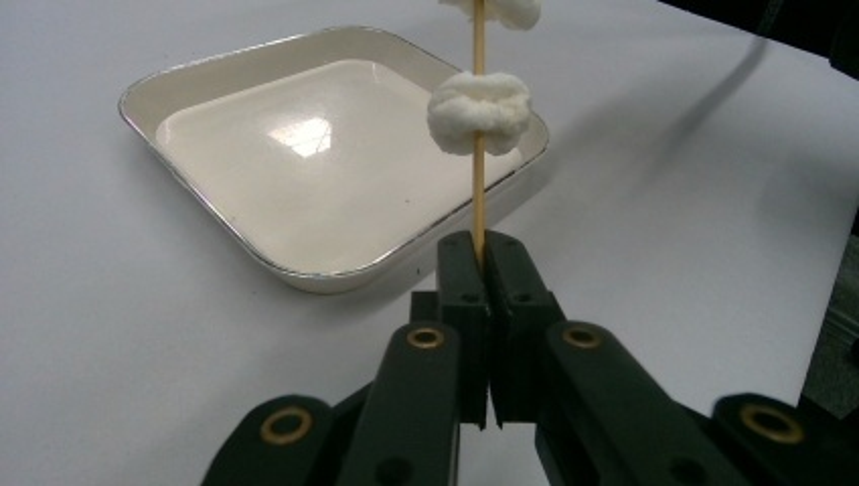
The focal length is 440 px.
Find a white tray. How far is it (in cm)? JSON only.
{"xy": [282, 124], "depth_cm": 21.4}
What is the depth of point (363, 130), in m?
0.218
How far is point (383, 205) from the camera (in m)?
0.184
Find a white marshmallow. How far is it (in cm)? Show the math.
Position in the image: (479, 104)
Edges: (428, 114), (529, 114)
Size in pixels = 529 - 428 = 101 px
Actual size: about 2.0 cm
Distance = focal length * actual size / size in pixels = 440 * 2.0 / 101 = 8.7 cm
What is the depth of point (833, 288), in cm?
18.6
